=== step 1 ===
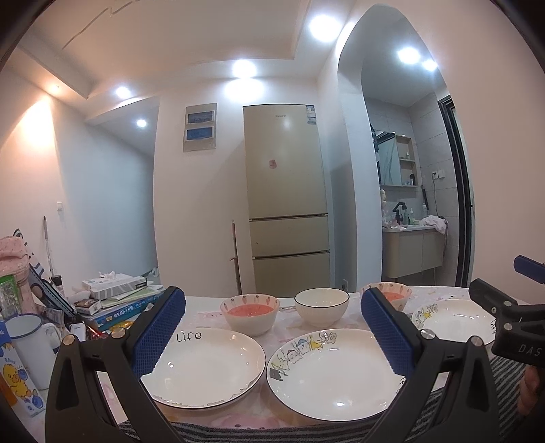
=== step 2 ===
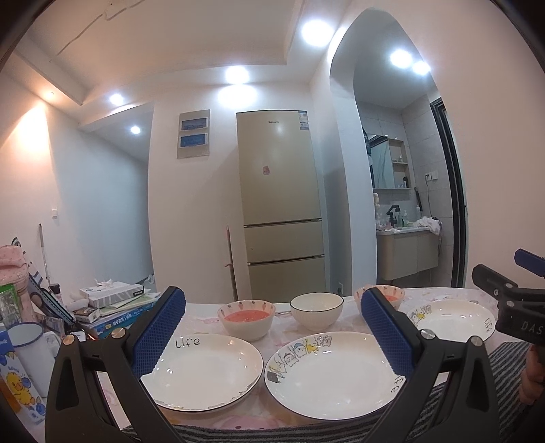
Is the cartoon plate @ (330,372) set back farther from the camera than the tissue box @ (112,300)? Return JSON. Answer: {"estimate": false}
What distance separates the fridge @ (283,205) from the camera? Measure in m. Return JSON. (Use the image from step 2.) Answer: {"estimate_m": 1.36}
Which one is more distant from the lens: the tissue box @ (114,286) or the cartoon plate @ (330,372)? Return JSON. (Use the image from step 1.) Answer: {"estimate": "tissue box"}
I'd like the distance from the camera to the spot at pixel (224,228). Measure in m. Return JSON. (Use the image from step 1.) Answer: {"estimate_m": 1.79}
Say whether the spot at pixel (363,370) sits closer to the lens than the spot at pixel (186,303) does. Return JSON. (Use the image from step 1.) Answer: {"estimate": true}
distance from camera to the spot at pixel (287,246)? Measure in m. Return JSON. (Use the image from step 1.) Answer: {"estimate_m": 1.35}
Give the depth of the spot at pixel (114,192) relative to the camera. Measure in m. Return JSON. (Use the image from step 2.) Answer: {"estimate_m": 2.62}
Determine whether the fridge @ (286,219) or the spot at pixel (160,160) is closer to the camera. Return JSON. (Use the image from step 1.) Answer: {"estimate": "fridge @ (286,219)"}
